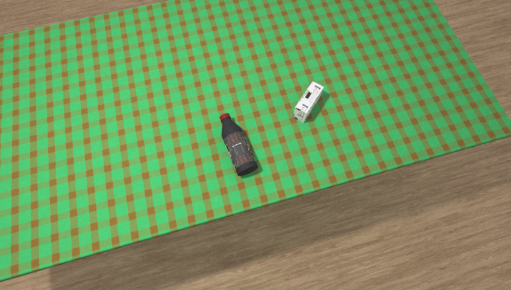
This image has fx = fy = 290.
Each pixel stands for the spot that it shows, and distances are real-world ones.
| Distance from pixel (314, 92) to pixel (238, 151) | 270 millimeters |
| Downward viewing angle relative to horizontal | 70° |
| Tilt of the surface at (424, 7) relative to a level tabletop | 0° |
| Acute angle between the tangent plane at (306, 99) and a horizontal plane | 0° |
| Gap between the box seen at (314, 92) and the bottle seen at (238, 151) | 154 millimeters |
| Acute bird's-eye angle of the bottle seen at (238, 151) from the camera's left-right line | 67° |
